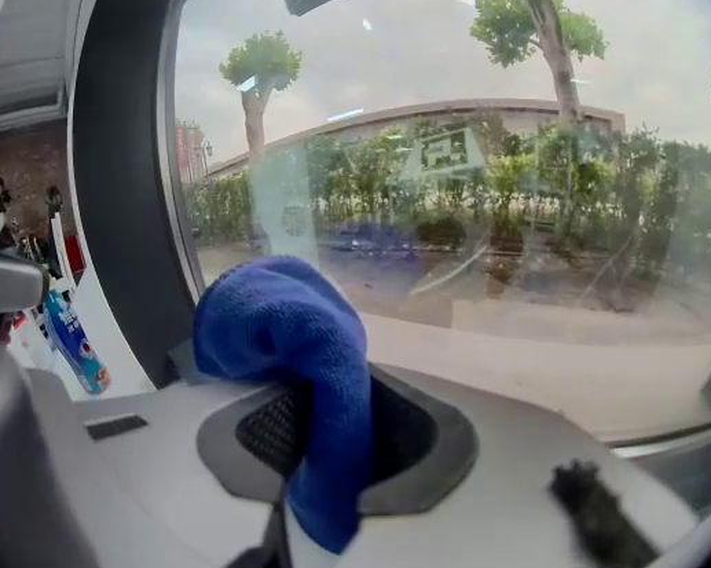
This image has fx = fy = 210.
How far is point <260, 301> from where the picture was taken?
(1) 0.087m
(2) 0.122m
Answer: (1) 0.087m
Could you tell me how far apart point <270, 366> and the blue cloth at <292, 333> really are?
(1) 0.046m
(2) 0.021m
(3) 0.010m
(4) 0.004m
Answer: (2) 0.021m
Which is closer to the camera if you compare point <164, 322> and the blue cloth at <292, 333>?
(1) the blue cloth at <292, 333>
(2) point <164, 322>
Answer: (1) the blue cloth at <292, 333>
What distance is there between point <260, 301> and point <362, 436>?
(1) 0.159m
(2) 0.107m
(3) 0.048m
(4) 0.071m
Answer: (4) 0.071m
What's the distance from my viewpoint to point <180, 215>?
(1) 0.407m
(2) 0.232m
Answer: (2) 0.232m
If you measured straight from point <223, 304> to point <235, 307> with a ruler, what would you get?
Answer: 0.007m
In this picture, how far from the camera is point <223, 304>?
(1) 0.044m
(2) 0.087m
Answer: (2) 0.087m
